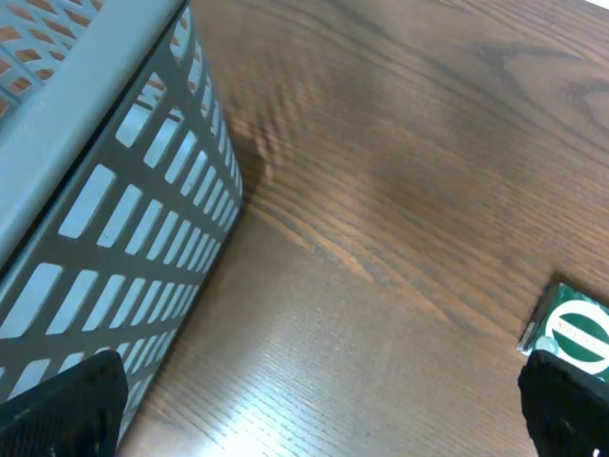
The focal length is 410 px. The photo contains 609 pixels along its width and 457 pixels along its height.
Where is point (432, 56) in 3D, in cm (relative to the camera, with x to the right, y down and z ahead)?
(12.6, -17.0, 40.1)

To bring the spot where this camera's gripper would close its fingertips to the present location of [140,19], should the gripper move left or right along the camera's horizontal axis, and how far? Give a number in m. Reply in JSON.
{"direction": "left", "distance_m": 0.049}

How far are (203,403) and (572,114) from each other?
42.4 cm

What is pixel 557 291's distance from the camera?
32.5cm

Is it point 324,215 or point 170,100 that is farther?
point 324,215

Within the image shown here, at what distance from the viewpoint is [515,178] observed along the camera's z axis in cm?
36.7

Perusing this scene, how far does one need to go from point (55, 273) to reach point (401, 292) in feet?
0.89

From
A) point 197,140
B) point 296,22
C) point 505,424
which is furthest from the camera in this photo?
point 296,22

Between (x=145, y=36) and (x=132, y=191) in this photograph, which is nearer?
(x=145, y=36)

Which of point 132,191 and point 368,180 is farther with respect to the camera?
point 368,180

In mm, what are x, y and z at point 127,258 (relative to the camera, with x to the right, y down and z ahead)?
(-81, 14, 190)

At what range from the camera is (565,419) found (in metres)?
0.07

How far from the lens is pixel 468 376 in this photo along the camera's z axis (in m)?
0.34

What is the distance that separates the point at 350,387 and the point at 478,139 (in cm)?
25.3

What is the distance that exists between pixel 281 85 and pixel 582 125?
11.38 inches

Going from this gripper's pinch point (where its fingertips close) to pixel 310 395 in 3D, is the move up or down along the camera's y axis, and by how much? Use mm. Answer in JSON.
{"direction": "down", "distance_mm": 106}

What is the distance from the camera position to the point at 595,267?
344 millimetres

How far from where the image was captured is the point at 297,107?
15.86 inches

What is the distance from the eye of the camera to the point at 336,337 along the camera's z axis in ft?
1.16

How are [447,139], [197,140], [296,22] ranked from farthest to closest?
[296,22] > [447,139] > [197,140]

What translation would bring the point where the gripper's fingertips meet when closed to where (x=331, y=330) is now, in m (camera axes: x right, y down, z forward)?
(0.021, 0.054, 0.260)

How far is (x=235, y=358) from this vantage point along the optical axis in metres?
0.36

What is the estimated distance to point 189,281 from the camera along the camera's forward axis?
0.30m

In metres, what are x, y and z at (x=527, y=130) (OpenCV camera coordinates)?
(0.208, -0.092, 0.376)

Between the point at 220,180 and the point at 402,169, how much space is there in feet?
0.60

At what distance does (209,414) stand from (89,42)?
1.033 ft

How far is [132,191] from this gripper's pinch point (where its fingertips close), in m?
0.12
